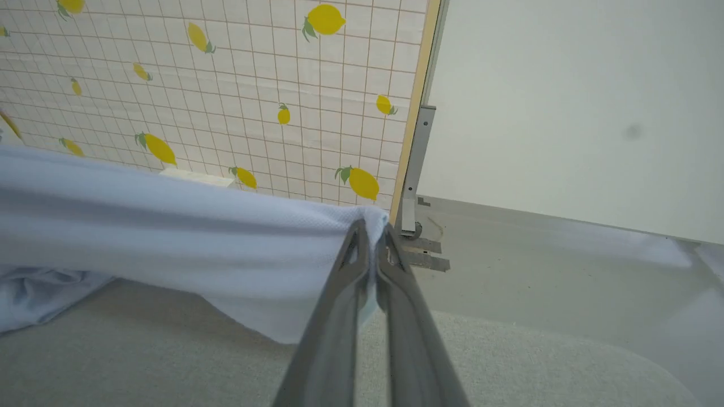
- Which of these two is further from the camera: the spot at pixel (442, 237), the spot at pixel (337, 92)?
- The spot at pixel (442, 237).
- Which of these two is further from the camera: the spot at pixel (587, 163), the spot at pixel (168, 44)?
- The spot at pixel (587, 163).
- Which of these two is further from the camera: the spot at pixel (338, 152), the spot at pixel (423, 246)?
- The spot at pixel (423, 246).
- how far apart the spot at pixel (587, 163) and the spot at pixel (338, 152)
- 714 millimeters.
- What's the distance to the spot at pixel (640, 94) from the camera position?
- 663 millimeters.
- What's the 3D distance the spot at pixel (337, 92) to the spot at pixel (168, 44)?
- 397 millimeters.
